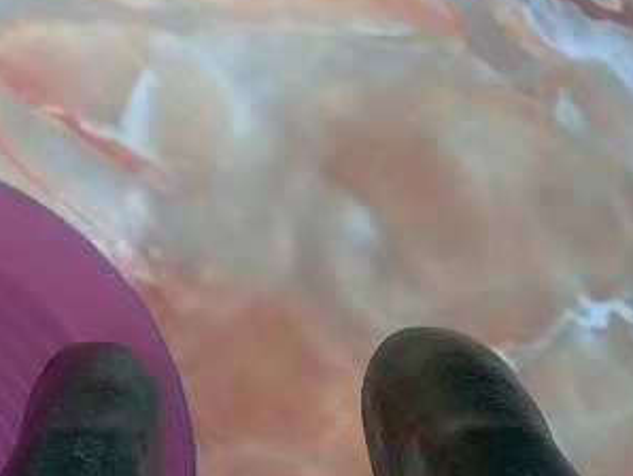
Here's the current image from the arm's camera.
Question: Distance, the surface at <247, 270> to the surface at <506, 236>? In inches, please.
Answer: 4.4 inches

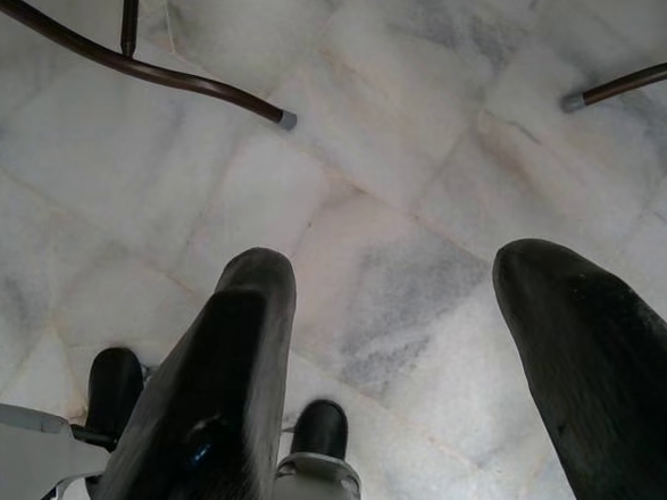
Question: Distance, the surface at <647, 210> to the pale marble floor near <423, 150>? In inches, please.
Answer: 13.6 inches

